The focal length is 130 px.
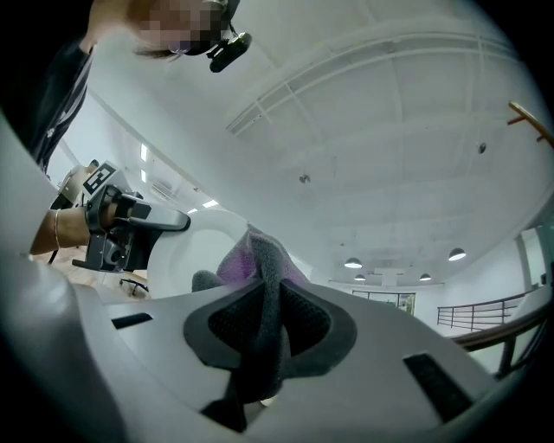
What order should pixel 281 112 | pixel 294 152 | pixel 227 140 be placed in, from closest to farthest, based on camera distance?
pixel 281 112 → pixel 227 140 → pixel 294 152

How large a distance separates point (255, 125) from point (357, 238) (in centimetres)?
488.5

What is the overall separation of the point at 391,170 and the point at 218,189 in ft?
11.58

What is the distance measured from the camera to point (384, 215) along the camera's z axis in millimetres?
3144

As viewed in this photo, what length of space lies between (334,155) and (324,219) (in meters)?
2.31

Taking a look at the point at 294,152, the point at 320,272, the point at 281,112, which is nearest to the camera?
the point at 281,112

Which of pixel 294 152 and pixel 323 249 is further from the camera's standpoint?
pixel 323 249

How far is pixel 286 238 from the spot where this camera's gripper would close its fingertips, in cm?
353.3

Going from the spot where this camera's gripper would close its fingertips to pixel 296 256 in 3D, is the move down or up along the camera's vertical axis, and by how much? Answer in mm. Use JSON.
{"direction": "down", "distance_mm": 1180}

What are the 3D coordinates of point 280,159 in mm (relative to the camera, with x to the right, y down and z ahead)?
(160, -1303, 2829)

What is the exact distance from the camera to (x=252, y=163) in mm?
2672

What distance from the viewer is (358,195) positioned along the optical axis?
302.2 cm

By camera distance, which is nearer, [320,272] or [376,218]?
[376,218]

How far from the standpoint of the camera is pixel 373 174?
94.58 inches

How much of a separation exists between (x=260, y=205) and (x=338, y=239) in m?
3.64

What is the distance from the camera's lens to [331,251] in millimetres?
5599

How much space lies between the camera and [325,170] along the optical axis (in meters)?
2.76

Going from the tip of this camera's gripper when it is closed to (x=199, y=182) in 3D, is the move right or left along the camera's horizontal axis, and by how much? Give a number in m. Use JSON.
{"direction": "left", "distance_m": 1.223}

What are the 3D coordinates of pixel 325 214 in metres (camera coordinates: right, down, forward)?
(1.628, -0.089, 3.998)

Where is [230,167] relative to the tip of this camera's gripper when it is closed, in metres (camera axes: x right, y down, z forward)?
(-0.818, -1.001, 2.245)

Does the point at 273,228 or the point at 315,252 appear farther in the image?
the point at 315,252

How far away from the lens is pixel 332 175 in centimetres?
279.9

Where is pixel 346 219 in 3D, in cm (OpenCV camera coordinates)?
(232.5, 7.7, 386.2)

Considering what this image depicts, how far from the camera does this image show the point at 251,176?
268.3cm

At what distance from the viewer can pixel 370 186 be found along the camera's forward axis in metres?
2.66

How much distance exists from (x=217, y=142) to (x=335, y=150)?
2280 millimetres

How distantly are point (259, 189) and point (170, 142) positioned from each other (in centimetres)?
190.4
